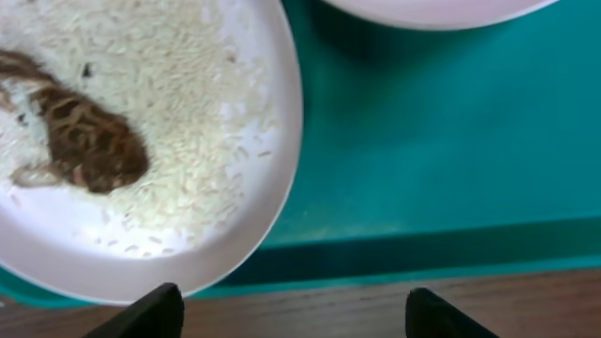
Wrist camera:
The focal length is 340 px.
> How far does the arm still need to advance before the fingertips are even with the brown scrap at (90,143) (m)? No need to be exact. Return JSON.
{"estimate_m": 0.05}
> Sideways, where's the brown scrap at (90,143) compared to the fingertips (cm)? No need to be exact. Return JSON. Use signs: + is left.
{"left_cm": 8}
